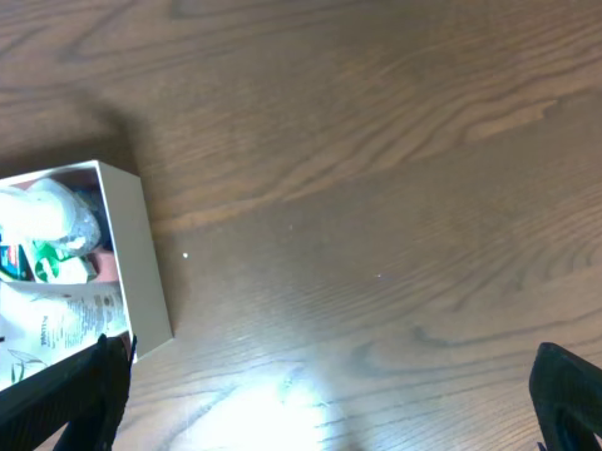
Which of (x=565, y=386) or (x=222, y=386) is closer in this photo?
(x=565, y=386)

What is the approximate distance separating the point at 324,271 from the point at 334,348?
88 millimetres

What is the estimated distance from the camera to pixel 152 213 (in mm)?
480

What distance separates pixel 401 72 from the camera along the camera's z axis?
0.471m

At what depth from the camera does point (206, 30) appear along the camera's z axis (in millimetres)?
489

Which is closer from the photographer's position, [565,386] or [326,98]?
[565,386]

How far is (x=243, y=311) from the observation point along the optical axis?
0.466m

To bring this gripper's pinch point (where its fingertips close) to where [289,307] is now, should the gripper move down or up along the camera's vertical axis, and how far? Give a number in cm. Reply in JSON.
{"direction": "down", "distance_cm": 5.8}

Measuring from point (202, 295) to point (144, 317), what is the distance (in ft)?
0.239

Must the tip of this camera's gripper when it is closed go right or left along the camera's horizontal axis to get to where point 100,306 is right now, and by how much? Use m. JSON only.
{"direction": "left", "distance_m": 0.174}

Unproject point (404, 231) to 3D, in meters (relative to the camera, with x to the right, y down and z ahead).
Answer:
(0.119, 0.006, 0.460)

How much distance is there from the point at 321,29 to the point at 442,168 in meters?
0.218

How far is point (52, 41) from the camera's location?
0.500 meters

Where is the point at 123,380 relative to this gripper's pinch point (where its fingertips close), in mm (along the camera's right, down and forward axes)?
(-48, 2, 3)

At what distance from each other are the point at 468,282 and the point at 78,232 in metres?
0.398

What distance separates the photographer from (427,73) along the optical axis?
18.46 inches

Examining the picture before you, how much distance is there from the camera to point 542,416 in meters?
0.088

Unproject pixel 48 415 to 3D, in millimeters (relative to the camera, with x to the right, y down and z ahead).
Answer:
(-43, 33, 72)

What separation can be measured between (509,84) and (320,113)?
0.227 metres

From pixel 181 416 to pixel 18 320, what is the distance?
24.5 centimetres

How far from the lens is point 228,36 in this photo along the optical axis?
48.7 centimetres

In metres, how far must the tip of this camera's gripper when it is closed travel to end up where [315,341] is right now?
0.377

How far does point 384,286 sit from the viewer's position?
1.501 ft

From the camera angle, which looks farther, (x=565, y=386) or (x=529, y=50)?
(x=529, y=50)

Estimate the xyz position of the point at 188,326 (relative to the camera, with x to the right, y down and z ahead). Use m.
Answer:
(-0.126, 0.114, 0.469)
